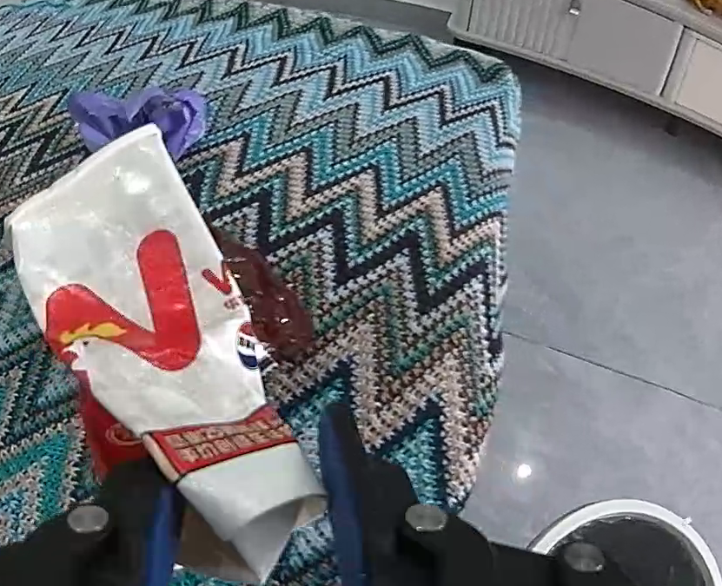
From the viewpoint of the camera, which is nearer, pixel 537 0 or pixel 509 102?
pixel 509 102

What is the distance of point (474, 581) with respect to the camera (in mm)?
68

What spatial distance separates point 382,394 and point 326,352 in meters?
0.032

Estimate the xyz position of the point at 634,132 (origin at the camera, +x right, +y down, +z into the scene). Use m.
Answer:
(0.830, -0.455, 1.384)

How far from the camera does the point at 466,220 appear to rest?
298 millimetres

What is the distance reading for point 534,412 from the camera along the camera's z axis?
0.766 meters

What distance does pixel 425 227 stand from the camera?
0.290 m

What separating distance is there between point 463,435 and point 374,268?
0.314 ft

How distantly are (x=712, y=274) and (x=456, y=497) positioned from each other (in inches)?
45.14

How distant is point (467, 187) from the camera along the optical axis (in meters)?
0.318

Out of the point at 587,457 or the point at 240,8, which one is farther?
the point at 587,457

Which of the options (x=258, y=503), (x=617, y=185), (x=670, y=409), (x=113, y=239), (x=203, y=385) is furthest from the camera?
(x=617, y=185)

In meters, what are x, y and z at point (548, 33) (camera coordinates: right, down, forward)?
(0.535, -0.681, 1.259)

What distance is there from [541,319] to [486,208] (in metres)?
0.631

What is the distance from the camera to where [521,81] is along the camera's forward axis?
4.825 ft

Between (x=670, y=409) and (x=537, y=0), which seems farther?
(x=537, y=0)

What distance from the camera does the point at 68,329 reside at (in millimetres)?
113

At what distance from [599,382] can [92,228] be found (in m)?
0.843

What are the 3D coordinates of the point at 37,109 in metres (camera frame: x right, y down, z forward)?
(-0.247, -0.145, 0.342)

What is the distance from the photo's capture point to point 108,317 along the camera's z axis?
11.9 centimetres

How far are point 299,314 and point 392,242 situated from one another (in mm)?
73

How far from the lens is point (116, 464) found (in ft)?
0.299

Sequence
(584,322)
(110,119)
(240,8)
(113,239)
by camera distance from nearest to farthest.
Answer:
(113,239)
(110,119)
(240,8)
(584,322)
